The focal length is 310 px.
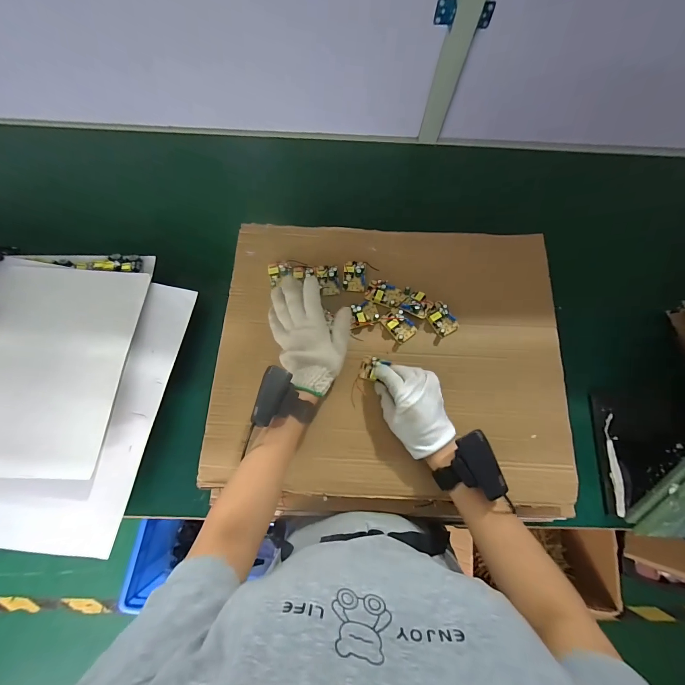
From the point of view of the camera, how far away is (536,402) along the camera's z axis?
1.569ft

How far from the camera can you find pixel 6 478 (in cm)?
42.4

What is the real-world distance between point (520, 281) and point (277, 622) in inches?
20.94

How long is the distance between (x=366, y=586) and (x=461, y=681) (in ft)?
0.270

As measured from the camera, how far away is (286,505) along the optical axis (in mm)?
434

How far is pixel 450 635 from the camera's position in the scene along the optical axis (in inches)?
8.43

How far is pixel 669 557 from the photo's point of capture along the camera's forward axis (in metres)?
0.832

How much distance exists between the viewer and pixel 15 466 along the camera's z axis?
430 millimetres

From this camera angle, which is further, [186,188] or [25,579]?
[25,579]

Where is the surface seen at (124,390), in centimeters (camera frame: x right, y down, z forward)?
(-34.2, 7.6, 49.3)

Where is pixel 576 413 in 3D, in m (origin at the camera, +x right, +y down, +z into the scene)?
(0.430, 0.131, 0.577)

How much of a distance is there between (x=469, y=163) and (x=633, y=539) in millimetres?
1153

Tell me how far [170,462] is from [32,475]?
168mm

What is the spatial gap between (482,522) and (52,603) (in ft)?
4.793

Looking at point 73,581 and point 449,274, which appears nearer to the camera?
point 449,274

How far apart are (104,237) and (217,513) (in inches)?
32.43

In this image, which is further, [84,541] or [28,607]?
[28,607]

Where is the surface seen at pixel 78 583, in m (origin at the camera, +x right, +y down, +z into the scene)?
(-0.882, 0.807, 1.048)

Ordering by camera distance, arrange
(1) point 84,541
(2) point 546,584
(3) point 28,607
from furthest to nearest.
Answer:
1. (3) point 28,607
2. (1) point 84,541
3. (2) point 546,584

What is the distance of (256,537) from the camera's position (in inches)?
13.05

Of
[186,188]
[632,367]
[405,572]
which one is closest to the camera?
[405,572]

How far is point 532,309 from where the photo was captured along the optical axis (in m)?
0.496

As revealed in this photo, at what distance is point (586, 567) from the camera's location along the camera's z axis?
3.224 ft
